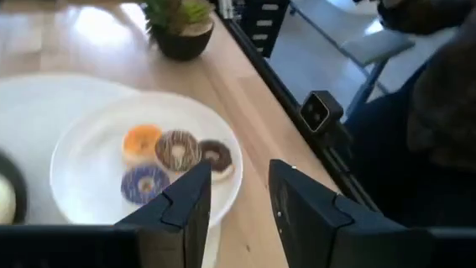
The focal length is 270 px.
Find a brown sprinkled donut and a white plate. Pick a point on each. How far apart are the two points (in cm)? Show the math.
Brown sprinkled donut: at (177, 149), depth ≈ 29.1 cm
White plate: at (87, 168), depth ≈ 29.1 cm
Gap across the image ≈ 9.9 cm
Depth gap = 29.1 - 29.1 = 0.0 cm
Straight-line distance = √(gap across the image² + depth gap²) = √(9.9² + 0.0²) = 9.9 cm
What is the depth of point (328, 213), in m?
0.064
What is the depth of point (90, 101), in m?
0.361
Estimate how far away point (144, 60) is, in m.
0.441
